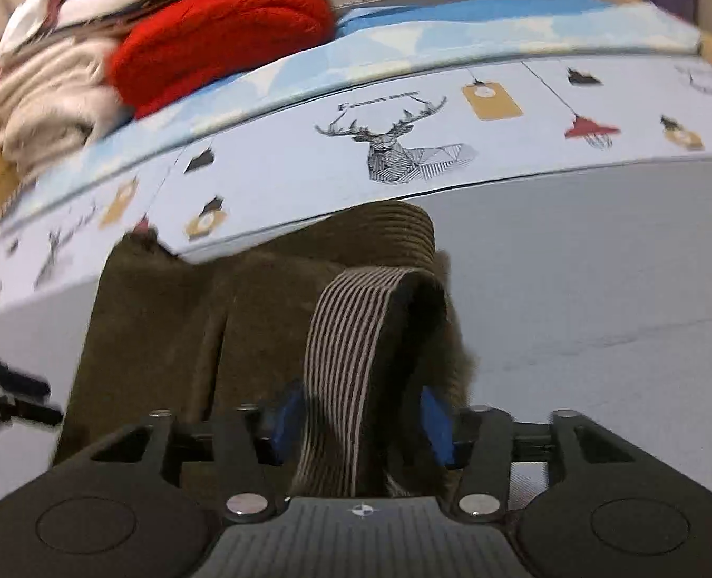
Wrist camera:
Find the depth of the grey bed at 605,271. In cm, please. The grey bed at 605,271 sits about 27.3 cm away.
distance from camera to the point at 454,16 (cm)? It's about 76.7 cm away.
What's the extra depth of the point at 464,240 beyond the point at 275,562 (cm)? By about 29.1 cm.
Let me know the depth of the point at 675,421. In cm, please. The camera is 18.6 cm from the point at 675,421.
